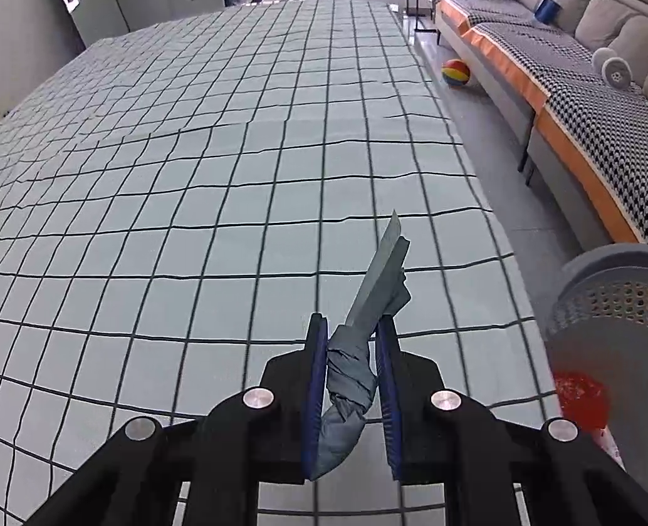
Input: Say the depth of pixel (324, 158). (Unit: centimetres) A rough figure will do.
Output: 32 centimetres
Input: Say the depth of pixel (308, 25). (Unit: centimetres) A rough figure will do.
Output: 61 centimetres
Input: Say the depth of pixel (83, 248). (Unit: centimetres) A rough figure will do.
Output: 28 centimetres
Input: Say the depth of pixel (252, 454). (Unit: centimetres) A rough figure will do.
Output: 7 centimetres
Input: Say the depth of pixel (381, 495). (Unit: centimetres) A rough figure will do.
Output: 15 centimetres
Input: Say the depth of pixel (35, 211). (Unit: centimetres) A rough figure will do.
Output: 32 centimetres
